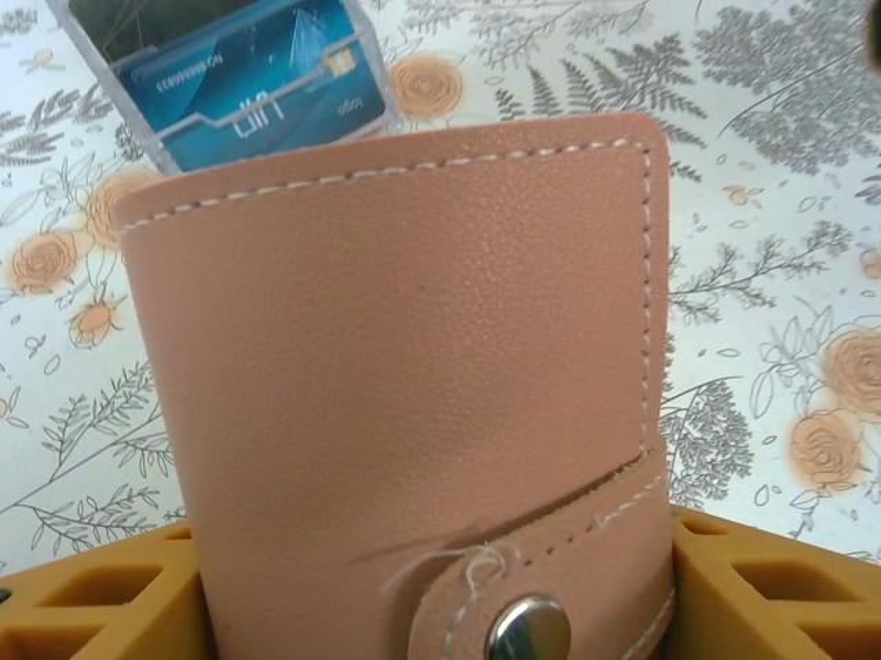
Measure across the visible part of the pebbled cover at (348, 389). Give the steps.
True span ≈ 5.9 cm
Edge pixels: (160, 391), (660, 386)
Span in the image = √((660 − 160)² + (391 − 386)²) = 500 px
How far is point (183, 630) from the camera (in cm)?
6.6
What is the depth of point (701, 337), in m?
0.23
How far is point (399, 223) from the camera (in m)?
0.05
